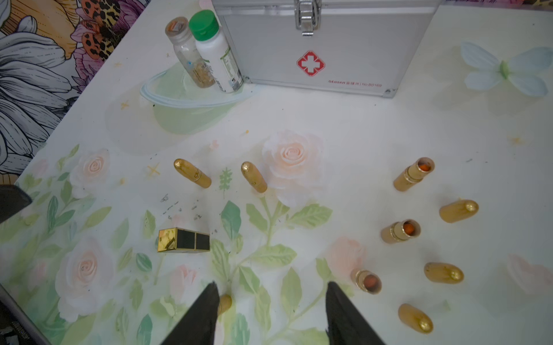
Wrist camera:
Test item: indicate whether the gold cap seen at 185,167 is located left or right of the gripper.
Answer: Left
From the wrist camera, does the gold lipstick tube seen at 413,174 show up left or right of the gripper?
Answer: Right
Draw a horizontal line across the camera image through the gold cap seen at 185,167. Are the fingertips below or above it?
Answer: Below
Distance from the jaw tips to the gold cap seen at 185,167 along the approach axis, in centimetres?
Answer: 17.0 cm
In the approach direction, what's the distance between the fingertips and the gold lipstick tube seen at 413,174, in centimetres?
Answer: 13.0 cm
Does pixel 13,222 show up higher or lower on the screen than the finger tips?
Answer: Higher
